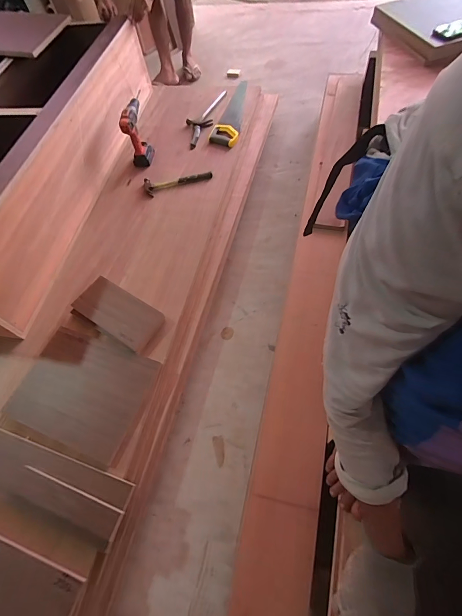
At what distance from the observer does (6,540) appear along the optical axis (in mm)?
772

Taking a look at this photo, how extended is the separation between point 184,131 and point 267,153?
413mm

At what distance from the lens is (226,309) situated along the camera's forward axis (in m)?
1.20

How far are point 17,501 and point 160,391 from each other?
427 mm

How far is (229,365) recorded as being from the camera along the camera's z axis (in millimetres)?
1102

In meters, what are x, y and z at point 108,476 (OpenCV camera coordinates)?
(-0.312, 0.432, 0.828)

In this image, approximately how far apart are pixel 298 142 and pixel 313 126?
136mm

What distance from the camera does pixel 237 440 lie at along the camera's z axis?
98.2 cm

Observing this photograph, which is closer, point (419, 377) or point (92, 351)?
point (419, 377)

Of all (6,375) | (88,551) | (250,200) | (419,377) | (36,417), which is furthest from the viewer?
(250,200)

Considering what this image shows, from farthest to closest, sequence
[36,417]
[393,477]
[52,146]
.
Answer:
[52,146], [36,417], [393,477]

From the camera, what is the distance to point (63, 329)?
1.05m

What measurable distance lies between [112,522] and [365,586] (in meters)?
0.60

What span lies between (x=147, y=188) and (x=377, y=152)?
113.1 cm

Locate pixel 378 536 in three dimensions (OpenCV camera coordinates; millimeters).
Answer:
(182, 283, 400)

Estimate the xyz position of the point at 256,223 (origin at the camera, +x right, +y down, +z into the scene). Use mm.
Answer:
(112, -366, 1394)

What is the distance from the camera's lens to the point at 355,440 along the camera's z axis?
1.176 feet

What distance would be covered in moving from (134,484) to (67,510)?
6.38 inches

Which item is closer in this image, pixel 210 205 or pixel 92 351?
pixel 92 351

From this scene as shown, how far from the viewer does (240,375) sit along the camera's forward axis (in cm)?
108.4

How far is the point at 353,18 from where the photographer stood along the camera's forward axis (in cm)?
202.6

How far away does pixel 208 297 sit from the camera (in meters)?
1.20

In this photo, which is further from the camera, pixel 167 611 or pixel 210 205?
pixel 210 205
